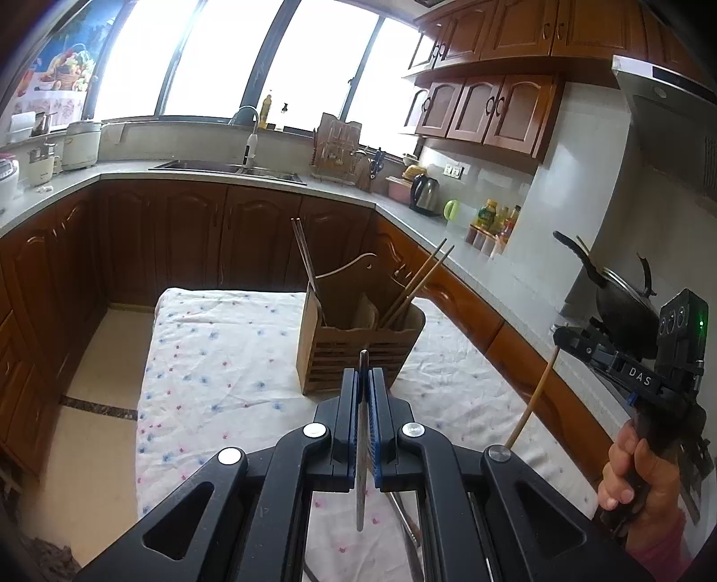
If you stretched a string from pixel 220,518 straight to pixel 291,383, how long would it be? [metres] A rough figure will do. Just the number. Answer: 0.34
How far from the camera would you say pixel 536,230 is? [metres] A rough figure will do. Just the number. Answer: 0.84
Depth to pixel 222,301, please. [metres] A rough figure will do. Just the number. Answer: 0.47
Estimate the distance between the camera and pixel 291,383. [metres] A rough figure will do. Just the number. Answer: 0.37
For this image, determine the depth of pixel 140,308. [metres] A rough figure will do. Just the number. Answer: 1.16
I'm wondering how far pixel 420,389 is from pixel 173,242. [metres] A rough figure will do. Just the number. Answer: 1.26
which is deeper pixel 420,389 or pixel 220,518 Answer: pixel 420,389
